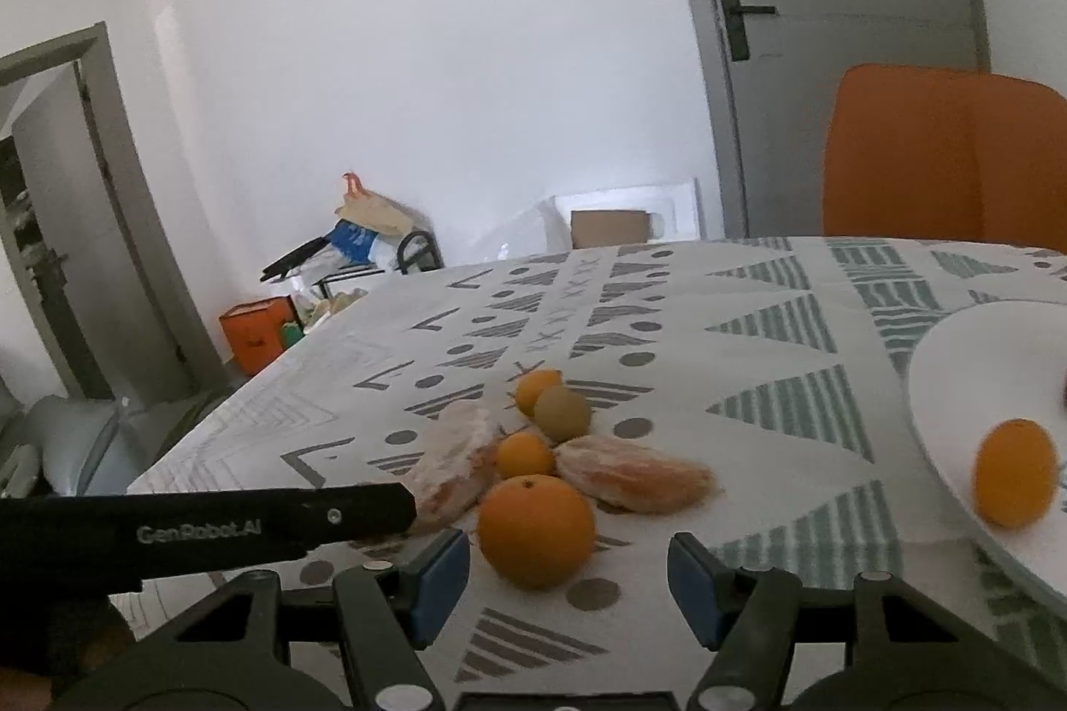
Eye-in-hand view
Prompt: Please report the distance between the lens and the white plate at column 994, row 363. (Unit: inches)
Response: 7.8 in

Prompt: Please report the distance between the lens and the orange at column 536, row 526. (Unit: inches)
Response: 7.1 in

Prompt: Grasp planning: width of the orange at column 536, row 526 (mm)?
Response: 42 mm

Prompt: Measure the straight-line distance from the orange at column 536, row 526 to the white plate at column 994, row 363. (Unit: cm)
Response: 21.8 cm

